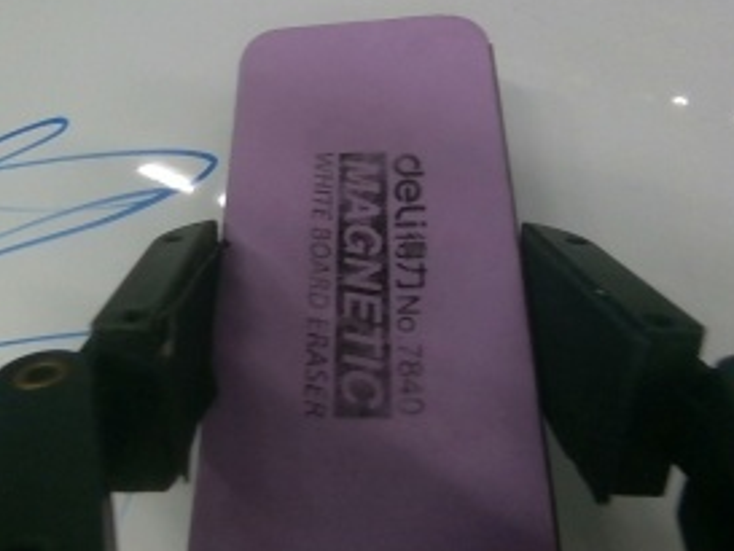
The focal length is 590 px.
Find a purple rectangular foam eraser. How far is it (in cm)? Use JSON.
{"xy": [375, 458], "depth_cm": 7.6}
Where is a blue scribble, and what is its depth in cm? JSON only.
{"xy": [47, 224], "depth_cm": 14.3}
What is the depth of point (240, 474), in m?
0.077
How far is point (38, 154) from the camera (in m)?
0.153
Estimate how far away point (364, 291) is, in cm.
8.3
